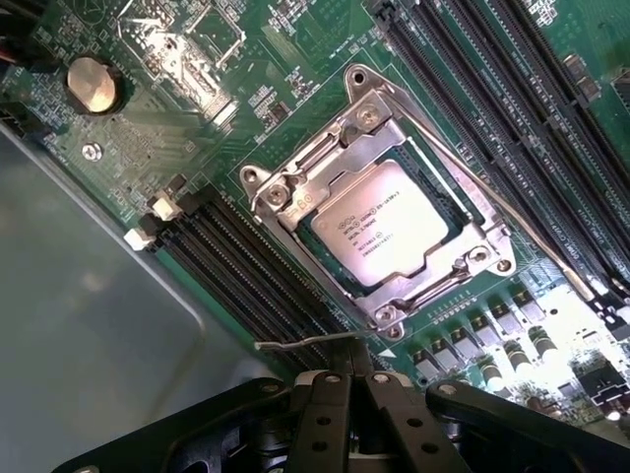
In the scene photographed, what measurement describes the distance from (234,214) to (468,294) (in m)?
0.105

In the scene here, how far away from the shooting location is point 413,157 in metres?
0.142

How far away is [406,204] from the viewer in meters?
0.146

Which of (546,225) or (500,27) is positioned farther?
(546,225)

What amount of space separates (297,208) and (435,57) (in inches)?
2.84

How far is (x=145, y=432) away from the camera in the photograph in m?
0.083

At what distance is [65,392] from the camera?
0.119 metres

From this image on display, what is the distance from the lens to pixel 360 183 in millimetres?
146

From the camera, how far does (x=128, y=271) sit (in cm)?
16.7

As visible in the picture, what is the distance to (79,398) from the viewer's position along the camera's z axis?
12.1 cm

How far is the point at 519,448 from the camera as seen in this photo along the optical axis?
83 mm

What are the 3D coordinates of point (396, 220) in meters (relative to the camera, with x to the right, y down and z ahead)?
(0.031, -0.008, 0.149)

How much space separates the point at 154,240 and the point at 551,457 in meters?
0.147

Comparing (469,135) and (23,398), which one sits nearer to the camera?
(23,398)

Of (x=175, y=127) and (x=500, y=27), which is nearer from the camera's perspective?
(x=500, y=27)

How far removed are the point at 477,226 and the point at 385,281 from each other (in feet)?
0.138

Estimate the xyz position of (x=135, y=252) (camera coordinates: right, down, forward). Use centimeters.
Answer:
(-8.0, 0.5, 17.3)
